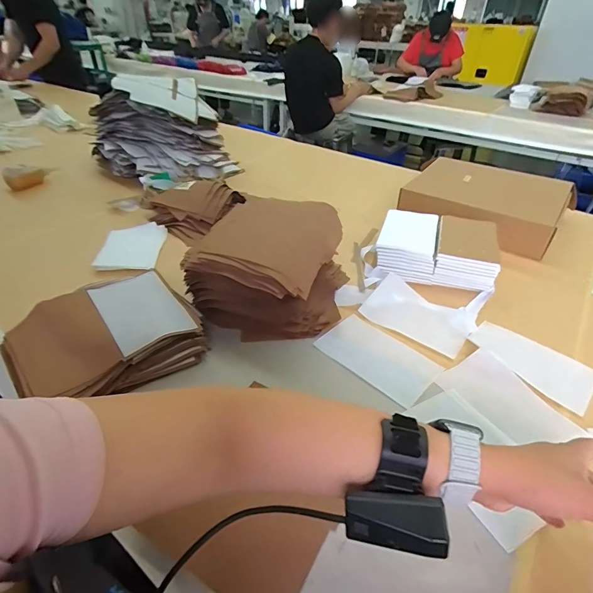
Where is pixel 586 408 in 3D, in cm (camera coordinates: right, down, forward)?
(40.5, 15.6, 51.7)

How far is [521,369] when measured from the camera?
553 millimetres

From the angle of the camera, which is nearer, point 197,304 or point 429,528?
point 429,528

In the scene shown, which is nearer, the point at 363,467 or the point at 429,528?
the point at 429,528

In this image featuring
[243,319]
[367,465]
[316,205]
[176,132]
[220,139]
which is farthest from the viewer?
[220,139]

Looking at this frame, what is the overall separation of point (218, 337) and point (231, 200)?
0.421 metres

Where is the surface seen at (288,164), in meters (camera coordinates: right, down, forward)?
(-0.033, -0.508, 1.422)

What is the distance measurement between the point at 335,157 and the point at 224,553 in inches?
53.11

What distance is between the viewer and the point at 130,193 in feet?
3.531

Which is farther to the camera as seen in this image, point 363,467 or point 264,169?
point 264,169

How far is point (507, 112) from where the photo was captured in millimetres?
2264

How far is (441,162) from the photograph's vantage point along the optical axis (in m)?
1.007

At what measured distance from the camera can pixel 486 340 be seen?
60.7cm

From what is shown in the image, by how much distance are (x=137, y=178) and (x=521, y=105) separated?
231.0 centimetres

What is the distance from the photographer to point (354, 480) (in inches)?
11.43

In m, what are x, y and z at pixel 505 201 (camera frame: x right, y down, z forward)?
(0.541, -0.244, 0.955)

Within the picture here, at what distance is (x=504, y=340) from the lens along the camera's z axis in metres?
0.603

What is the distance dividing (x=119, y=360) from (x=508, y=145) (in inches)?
99.40

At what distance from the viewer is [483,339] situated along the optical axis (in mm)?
612

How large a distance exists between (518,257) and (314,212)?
484 mm

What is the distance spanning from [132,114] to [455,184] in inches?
37.44

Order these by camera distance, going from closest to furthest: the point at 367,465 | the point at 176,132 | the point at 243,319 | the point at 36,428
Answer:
the point at 36,428 → the point at 367,465 → the point at 243,319 → the point at 176,132

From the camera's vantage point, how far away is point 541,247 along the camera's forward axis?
82.2cm
